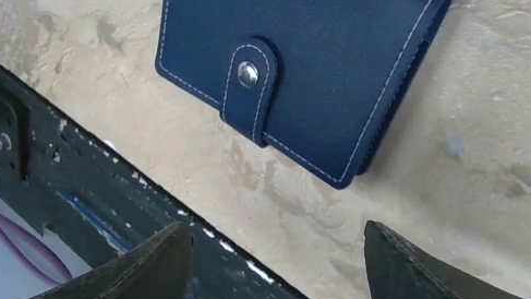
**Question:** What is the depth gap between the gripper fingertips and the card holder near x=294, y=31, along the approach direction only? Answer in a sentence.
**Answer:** Only counting the approach direction, the card holder is forward of the fingertip plane by 5.2 centimetres.

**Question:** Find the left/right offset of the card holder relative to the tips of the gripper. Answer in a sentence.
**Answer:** With respect to the gripper tips, the lateral displacement of the card holder is 0.6 centimetres right.

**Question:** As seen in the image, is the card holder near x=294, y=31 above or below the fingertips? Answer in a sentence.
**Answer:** In the image, the card holder near x=294, y=31 is above the fingertips.

